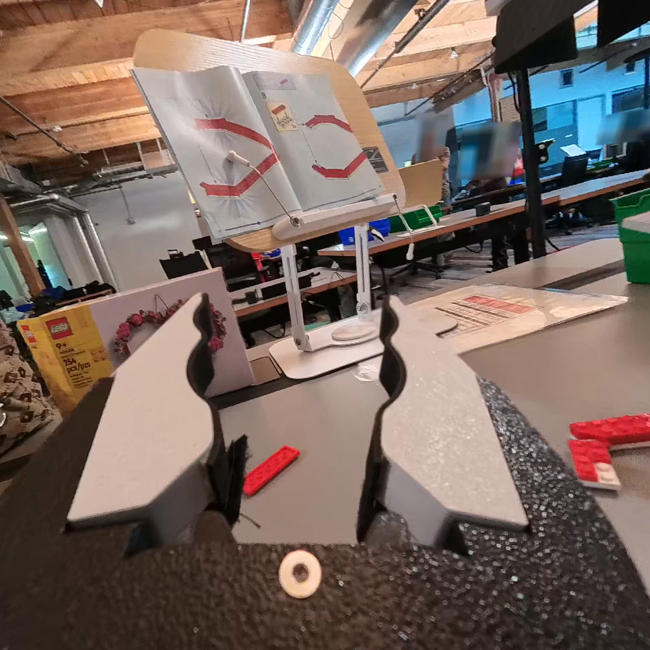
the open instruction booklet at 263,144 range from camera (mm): 368
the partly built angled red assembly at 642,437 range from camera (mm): 205
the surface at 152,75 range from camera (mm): 310
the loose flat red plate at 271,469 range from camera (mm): 243
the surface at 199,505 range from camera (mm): 68
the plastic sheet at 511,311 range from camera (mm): 453
